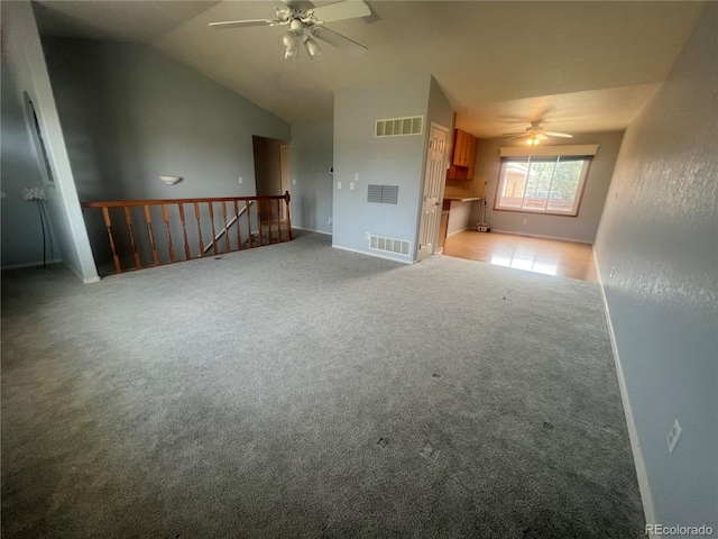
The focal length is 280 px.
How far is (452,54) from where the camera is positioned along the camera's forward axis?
329 cm

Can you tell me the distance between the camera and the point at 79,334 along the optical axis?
2227 mm

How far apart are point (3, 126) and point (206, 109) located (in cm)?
266

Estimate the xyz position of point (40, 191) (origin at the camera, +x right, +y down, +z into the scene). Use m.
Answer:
(-4.36, -1.07, 3.79)

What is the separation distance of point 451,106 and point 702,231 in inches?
161

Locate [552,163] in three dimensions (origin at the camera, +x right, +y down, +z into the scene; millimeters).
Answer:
(4782, -2620, 6828)

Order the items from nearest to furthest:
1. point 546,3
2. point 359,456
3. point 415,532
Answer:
point 415,532 → point 359,456 → point 546,3

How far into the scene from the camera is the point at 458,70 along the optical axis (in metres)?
3.54

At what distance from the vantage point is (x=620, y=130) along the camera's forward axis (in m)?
5.80

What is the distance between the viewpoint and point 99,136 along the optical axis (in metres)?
4.23

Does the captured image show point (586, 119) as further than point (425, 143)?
Yes

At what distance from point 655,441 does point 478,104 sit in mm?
4600

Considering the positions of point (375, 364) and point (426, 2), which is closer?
point (375, 364)

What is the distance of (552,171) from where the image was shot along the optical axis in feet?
22.6

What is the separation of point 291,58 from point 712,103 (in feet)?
14.6

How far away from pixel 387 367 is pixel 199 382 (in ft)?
4.06

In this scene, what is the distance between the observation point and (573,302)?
10.4ft

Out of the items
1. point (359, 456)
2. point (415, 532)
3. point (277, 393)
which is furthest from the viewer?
point (277, 393)

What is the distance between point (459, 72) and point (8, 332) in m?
5.29

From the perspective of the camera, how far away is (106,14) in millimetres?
3367

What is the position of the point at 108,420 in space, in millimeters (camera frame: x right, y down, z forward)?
(-1325, 797, 1460)

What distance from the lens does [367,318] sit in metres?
2.63

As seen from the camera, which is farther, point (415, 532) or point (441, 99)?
point (441, 99)
